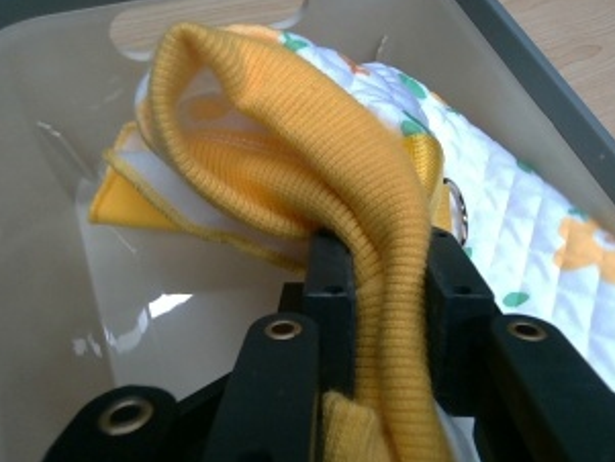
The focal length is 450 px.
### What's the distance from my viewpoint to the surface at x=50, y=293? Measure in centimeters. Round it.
17 centimeters

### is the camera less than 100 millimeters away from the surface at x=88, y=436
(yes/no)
yes

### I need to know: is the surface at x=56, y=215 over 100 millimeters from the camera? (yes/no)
yes

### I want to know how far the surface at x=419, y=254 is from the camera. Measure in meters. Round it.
0.09 meters

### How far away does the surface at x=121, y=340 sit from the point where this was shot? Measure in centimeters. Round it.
19 centimeters

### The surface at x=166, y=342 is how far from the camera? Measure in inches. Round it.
7 inches

